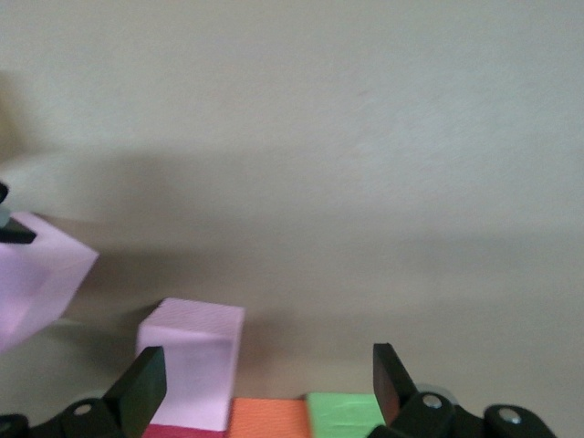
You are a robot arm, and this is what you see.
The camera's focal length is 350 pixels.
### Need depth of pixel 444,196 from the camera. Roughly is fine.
28 cm

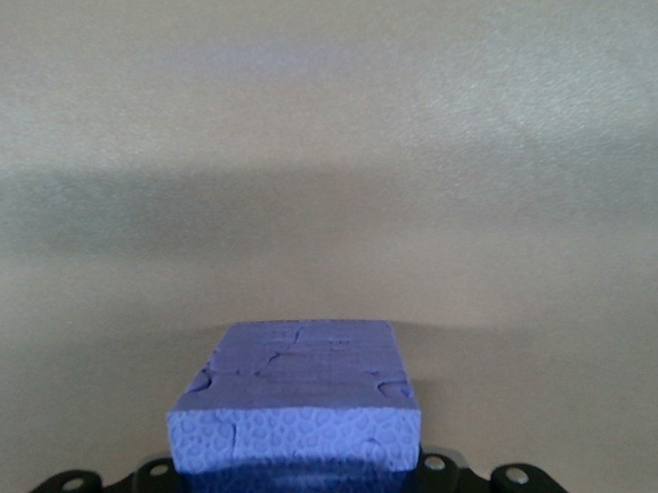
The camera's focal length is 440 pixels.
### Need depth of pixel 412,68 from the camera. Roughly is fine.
14 cm

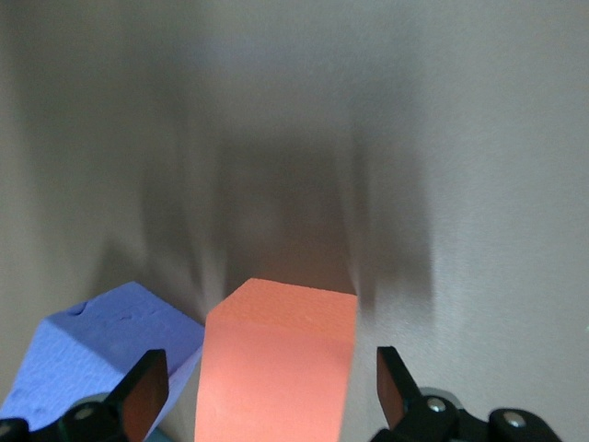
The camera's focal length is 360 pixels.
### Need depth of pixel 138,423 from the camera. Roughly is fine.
12 cm

